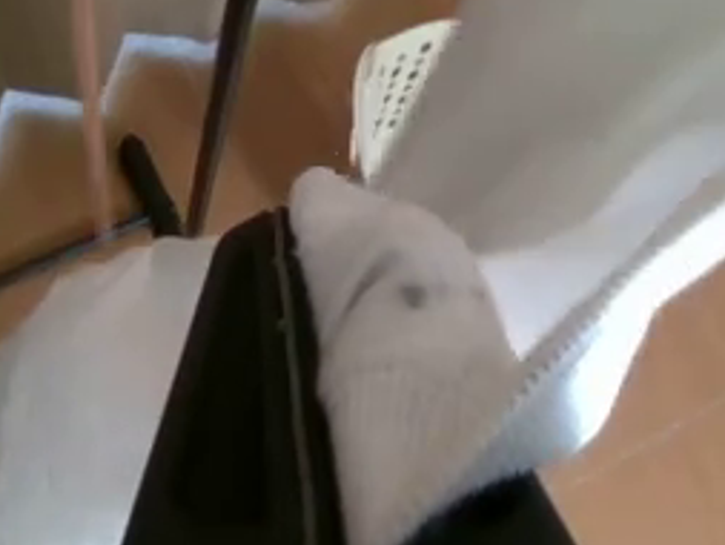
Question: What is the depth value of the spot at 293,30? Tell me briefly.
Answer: Maybe 4.9 ft.

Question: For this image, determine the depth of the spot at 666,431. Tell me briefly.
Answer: The depth is 4.8 ft.

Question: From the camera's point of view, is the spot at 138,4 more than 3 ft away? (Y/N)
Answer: Y.

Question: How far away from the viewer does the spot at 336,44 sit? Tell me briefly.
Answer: The spot at 336,44 sits about 5.0 ft away.

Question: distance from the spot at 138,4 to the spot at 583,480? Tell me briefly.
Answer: It comes to 3.0 ft.

